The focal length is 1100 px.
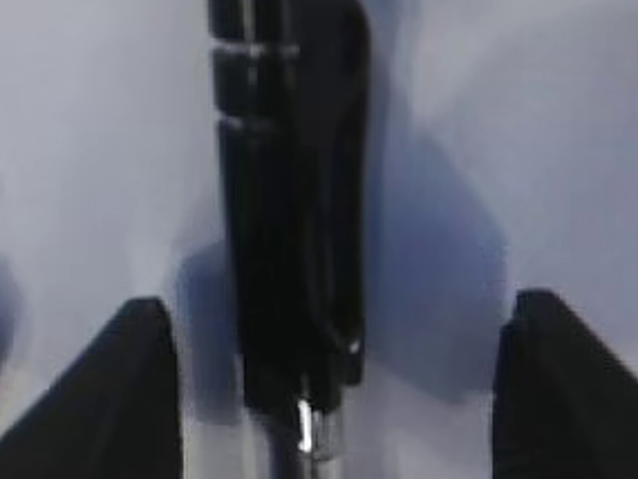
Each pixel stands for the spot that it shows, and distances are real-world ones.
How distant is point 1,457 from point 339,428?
46 millimetres

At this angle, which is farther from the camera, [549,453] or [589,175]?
[589,175]

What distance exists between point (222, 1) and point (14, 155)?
3.2 centimetres

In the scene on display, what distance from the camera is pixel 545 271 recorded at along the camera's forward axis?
0.124m

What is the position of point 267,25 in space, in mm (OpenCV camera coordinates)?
(-5, -20, 104)

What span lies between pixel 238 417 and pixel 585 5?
6.2cm

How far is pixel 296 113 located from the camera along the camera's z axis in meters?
0.108

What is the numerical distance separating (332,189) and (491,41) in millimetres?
23

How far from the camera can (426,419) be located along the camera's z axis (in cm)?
13.3

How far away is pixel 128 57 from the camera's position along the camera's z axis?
115 mm

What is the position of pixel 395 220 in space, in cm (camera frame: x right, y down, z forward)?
(0.8, -0.2, 12.2)

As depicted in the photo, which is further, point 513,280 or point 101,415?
point 513,280

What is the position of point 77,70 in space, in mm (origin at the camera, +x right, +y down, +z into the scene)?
(-26, -18, 116)

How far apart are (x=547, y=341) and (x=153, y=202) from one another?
0.148 feet

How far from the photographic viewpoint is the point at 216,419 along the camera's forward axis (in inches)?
5.25

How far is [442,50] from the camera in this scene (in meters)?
0.114

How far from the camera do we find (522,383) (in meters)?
0.107

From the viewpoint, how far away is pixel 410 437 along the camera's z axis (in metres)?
0.134

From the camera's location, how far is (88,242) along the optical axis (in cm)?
12.4

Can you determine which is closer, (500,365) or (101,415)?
(101,415)

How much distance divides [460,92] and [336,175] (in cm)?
1.6
